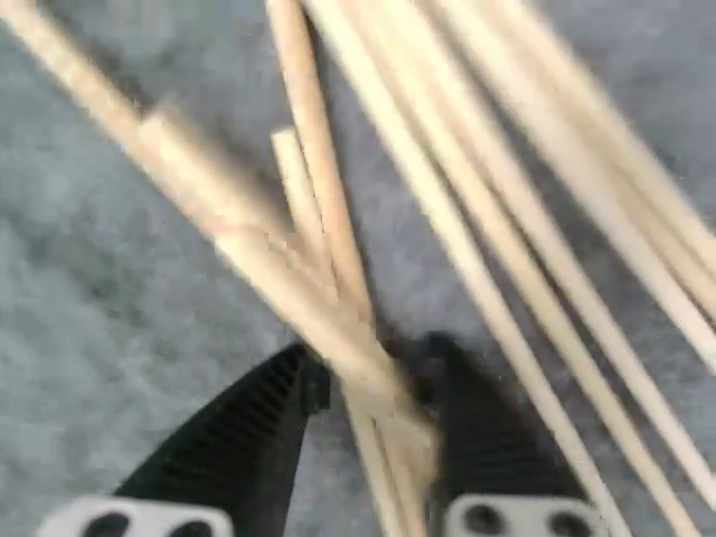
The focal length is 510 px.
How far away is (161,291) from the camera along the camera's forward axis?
0.117 meters

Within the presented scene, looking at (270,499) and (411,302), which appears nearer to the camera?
(270,499)

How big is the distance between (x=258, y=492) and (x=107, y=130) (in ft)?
0.244

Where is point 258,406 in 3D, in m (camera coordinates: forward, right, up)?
(0.102, -0.019, -0.029)

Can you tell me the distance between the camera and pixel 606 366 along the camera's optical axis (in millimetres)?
138

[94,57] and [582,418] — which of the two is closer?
[94,57]

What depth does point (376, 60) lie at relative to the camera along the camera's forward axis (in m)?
0.101

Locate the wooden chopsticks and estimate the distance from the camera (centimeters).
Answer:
(316, 168), 10.5 centimeters

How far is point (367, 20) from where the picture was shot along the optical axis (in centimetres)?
9.8

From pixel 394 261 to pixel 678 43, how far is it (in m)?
0.078

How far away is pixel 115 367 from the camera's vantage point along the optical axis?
123 millimetres

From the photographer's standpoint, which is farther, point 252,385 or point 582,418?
point 582,418

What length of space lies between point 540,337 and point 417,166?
0.059m

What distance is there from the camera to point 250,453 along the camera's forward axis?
0.091 meters

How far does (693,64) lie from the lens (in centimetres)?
11.3

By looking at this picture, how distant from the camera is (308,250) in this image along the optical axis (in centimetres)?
11.2

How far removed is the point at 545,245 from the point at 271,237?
64 mm

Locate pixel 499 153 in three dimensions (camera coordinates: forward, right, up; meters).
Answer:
(0.111, 0.032, 0.024)
